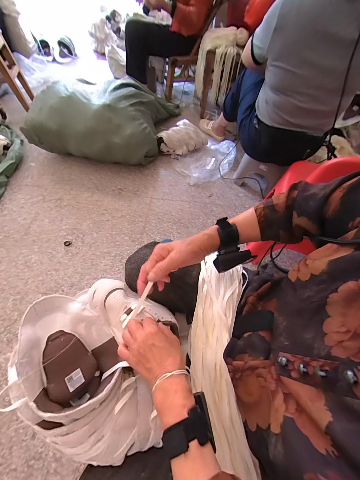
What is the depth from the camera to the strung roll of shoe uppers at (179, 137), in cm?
124.9
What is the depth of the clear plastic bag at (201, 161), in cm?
123.2
